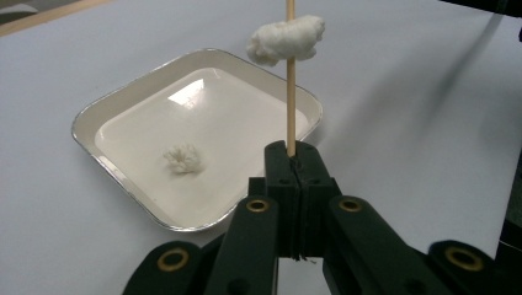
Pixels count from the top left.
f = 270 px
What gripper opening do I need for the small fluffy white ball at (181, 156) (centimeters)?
2.0 cm
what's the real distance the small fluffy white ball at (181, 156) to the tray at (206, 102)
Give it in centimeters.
They're about 7.2 cm apart.
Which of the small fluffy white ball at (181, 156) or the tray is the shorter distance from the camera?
Should be the small fluffy white ball.
